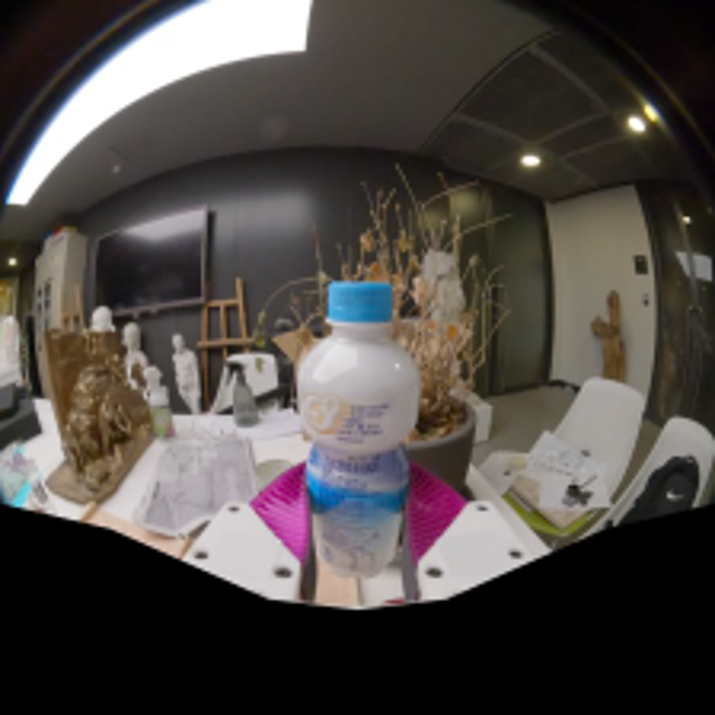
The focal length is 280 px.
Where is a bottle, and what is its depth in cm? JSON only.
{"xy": [359, 391], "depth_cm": 9.4}
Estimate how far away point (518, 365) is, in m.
3.087
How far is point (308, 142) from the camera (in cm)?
201.7
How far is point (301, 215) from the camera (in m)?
2.207
